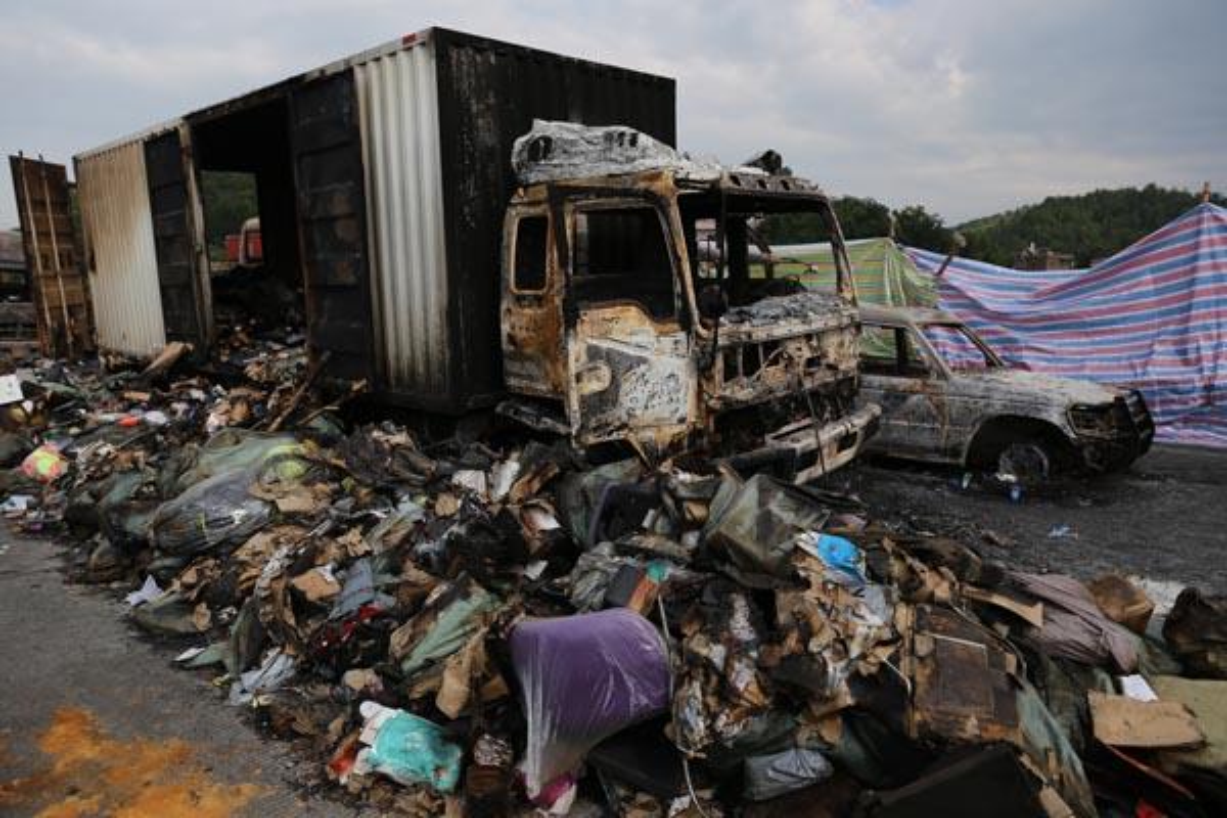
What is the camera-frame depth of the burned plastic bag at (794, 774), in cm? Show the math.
Edges: (744, 781), (831, 762)
True size parallel to the image plane ≈ 29.6 cm
Size in pixels = √((831 − 744)² + (781 − 762)²) = 89 px
Focal length ≈ 790 px
Depth = focal length × true size / size in pixels = 790 × 29.6 / 89 = 262.7 cm
